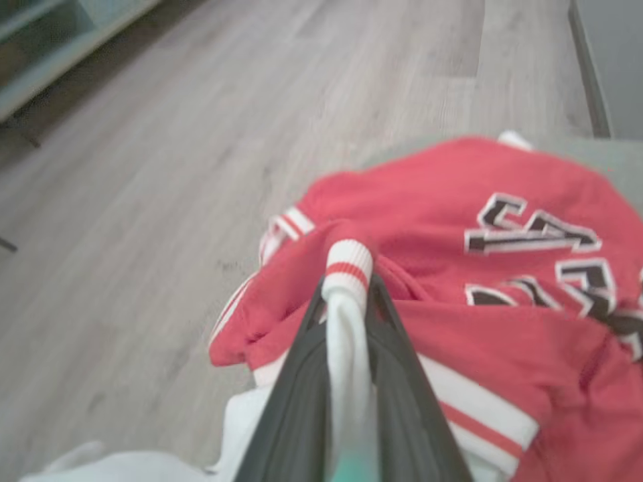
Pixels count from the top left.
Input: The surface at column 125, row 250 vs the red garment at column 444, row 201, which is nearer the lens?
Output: red garment at column 444, row 201
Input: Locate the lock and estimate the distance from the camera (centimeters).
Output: not found
